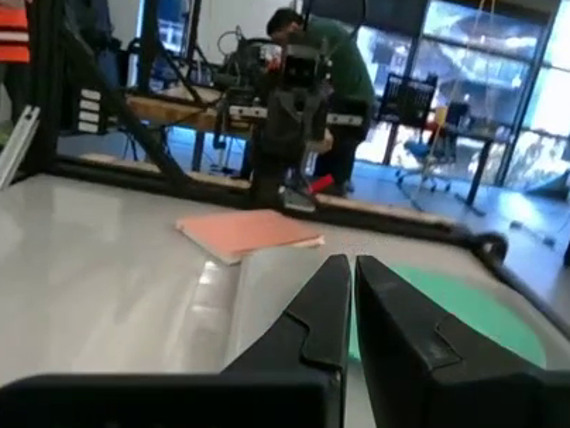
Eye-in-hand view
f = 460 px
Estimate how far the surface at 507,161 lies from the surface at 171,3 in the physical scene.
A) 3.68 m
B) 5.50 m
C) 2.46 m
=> A) 3.68 m
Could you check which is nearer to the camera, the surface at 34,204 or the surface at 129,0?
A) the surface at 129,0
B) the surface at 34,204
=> B) the surface at 34,204
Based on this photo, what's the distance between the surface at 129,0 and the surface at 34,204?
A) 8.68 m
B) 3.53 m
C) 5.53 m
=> B) 3.53 m
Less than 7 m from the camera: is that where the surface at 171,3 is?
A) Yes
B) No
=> A) Yes
